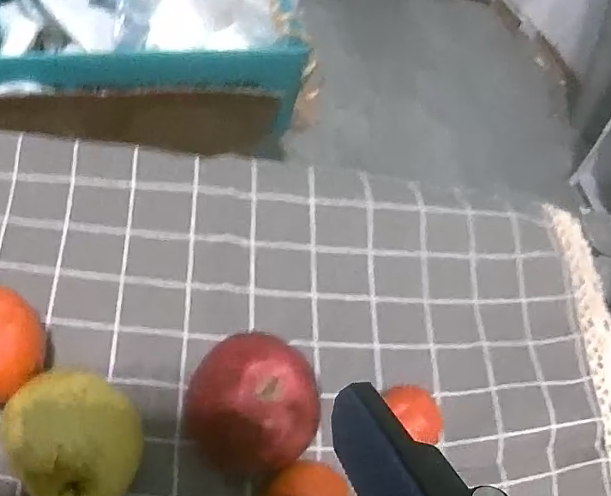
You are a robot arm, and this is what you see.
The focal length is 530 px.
3D distance between pixel (518, 170) and pixel (532, 4): 80.2 centimetres
3D distance between pixel (162, 281) and pixel (457, 42): 136.6 centimetres
3D distance between pixel (480, 342) and pixel (154, 264): 22.5 centimetres
relative depth pixel (518, 170) wrt pixel (154, 264): 80.8 centimetres
front-most of pixel (532, 4), pixel (161, 257): pixel (161, 257)
larger camera distance pixel (480, 342) or pixel (457, 42): pixel (457, 42)
